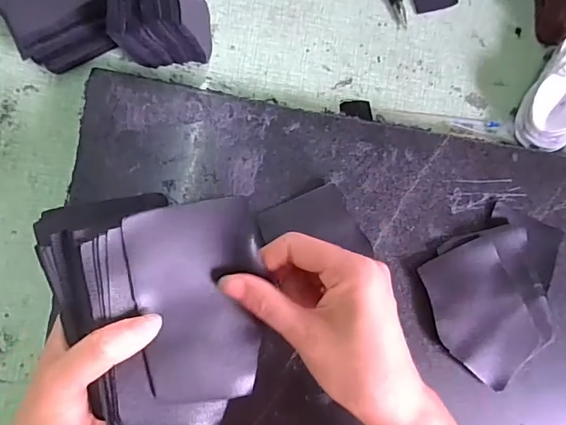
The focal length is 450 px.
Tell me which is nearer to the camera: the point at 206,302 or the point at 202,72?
the point at 206,302

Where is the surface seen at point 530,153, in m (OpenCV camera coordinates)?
(0.220, -0.052, 0.398)

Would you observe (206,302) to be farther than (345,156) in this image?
No

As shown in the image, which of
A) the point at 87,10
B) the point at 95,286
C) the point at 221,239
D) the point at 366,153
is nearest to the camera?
the point at 95,286

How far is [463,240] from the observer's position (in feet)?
1.213

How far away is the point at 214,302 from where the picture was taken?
0.260 m

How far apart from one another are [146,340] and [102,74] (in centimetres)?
20.7

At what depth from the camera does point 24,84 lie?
13.63 inches

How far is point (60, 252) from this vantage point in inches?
9.25

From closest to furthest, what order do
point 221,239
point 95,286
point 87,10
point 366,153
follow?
point 95,286 < point 221,239 < point 87,10 < point 366,153

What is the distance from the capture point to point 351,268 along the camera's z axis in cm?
24.2

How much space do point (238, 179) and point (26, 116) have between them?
0.554ft

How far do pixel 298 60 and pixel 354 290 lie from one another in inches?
9.21

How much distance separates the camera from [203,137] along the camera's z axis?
34.2cm

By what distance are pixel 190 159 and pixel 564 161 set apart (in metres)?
0.332

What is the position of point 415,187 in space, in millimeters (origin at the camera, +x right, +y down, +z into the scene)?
(110, -20, 372)

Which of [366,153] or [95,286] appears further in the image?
[366,153]

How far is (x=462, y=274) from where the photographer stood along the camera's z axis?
35.9 cm

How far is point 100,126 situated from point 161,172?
54 mm

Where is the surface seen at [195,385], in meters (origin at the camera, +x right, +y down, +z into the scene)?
(-0.050, 0.098, 0.251)

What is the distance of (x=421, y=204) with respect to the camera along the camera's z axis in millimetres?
372

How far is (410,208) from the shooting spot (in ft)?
1.212

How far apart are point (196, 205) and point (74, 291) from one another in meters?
0.078
